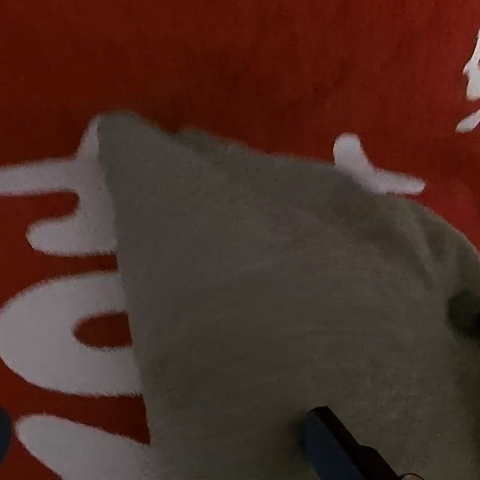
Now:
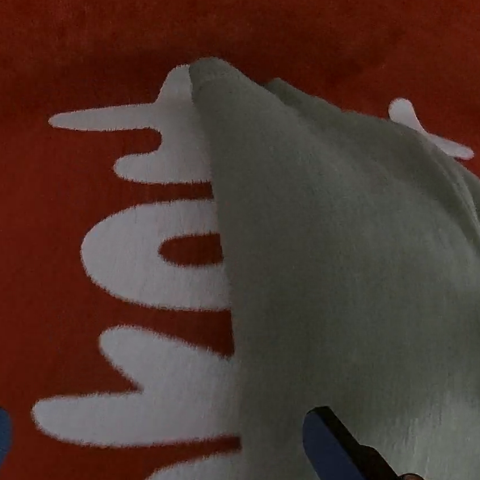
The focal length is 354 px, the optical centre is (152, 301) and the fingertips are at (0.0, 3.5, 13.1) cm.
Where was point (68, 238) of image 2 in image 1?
out of view
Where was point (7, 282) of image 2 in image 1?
out of view
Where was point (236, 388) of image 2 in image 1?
[156, 475]
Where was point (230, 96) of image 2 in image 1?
[136, 149]
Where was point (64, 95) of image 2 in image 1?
out of view
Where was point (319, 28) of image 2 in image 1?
[256, 69]
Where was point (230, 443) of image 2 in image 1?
out of view
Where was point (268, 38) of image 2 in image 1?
[197, 85]
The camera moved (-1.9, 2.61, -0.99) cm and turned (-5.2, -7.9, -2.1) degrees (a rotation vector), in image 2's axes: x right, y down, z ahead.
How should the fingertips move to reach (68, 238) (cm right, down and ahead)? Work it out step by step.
In image 1: out of view, so can't triangulate
Estimated depth ≈ 19.6 cm
Right of the camera ≈ -4.8 cm
Down from the camera ≈ -3.7 cm
Offset = (right, down, depth) - fingertips = (-4.8, -3.7, 19.6) - (0.0, 3.5, 13.1) = (-4.8, -7.2, 6.5) cm
Would closing now pinch that exact spot? no
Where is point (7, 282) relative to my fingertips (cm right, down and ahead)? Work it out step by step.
In image 1: out of view, so can't triangulate
Estimated depth ≈ 19.2 cm
Right of the camera ≈ -8.4 cm
Down from the camera ≈ -1.1 cm
Offset = (right, down, depth) - fingertips = (-8.4, -1.1, 19.2) - (0.0, 3.5, 13.1) = (-8.4, -4.6, 6.1) cm
Would closing now pinch that exact spot? no
